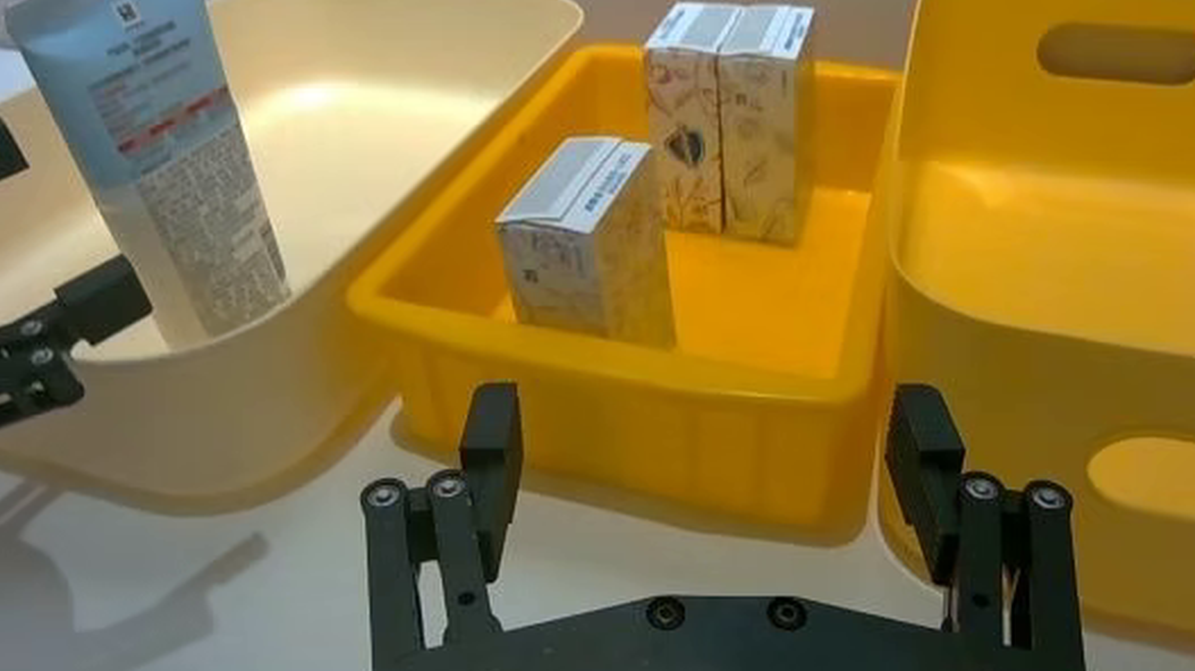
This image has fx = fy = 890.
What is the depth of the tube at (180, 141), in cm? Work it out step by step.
Physical size ≈ 5.7 cm
Edge pixels: (86, 182), (236, 117)
Apparent size = √((236 - 86)² + (182 - 117)²) = 163 px
Depth = focal length × physical size / apparent size = 890 × 5.7 / 163 = 31.1 cm
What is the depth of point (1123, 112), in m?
0.459
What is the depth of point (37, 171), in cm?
45.7
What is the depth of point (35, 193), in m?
0.456
